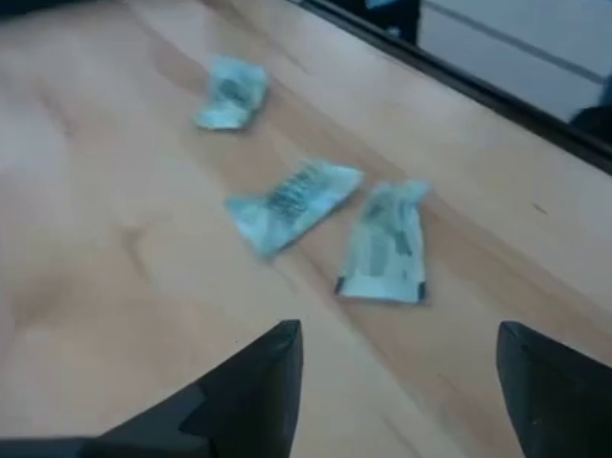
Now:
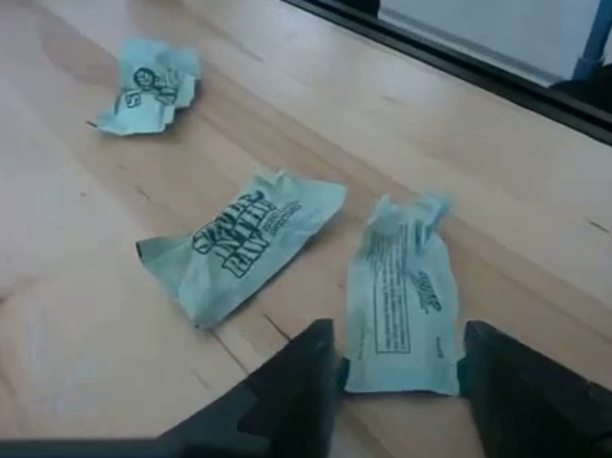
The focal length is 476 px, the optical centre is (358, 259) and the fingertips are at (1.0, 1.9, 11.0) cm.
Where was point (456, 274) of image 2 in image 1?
[424, 234]
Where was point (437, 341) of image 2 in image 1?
[403, 271]
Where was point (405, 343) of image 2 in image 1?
[381, 270]
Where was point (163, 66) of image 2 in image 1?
[242, 80]
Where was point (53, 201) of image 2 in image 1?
[166, 171]
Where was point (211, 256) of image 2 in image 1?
[270, 212]
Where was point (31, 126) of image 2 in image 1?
[149, 119]
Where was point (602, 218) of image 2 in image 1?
[544, 203]
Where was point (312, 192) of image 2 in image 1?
[339, 174]
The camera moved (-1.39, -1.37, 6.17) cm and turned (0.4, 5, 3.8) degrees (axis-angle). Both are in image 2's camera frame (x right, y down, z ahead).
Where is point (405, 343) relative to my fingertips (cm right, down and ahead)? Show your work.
Same point in image 1: (381, 270)
Lens distortion: small
Corrected for the turn = (381, 270) rotated by (-0.4, -5, -3.8) degrees = (340, 273)
Disparity in y = 273 - 343 = -70 px
Pixels from centre = 273 - 259 = 14 px
Depth = (focal length * move down - pixels from centre * move ahead) / disparity = (476 * (-1.37) - 14 * 6.17) / (-70) = (-652.12 - 86.38) / (-70) = -738.5 / (-70) = 10.6 cm
Right of the camera = (x - centre x) * depth / focal length = (405 - 358) * 10.6 / 476 = 1.0 cm
Down from the camera = (y - centre y) * depth / focal length = (343 - 259) * 10.6 / 476 = 1.9 cm
Offset = (right, down, depth) - fingertips = (1.0, 1.9, 10.6) - (1.0, 1.9, 11.0) = (0.0, 0.0, -0.4) cm
Between the fingers? yes
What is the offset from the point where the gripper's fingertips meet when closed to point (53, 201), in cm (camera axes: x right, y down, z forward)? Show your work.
Same point in image 1: (166, 171)
Lens distortion: small
Corrected for the turn = (166, 171) rotated by (-0.4, -5, -3.8) degrees = (110, 186)
Disparity in x = 110 - 53 = 57 px
Pixels from centre = 110 - 358 = -248 px
Depth = (focal length * move right - pixels from centre * move ahead) / disparity = (476 * (-1.39) - (-248) * 6.17) / 57 = (-661.64 - (-1530.16)) / 57 = 868.52 / 57 = 15.2 cm
Right of the camera ~ -9.9 cm
Down from the camera ~ -1.9 cm
Offset = (right, down, depth) - fingertips = (-9.9, -1.9, 15.2) - (1.0, 1.9, 11.0) = (-10.9, -3.8, 4.2) cm
Between the fingers? no
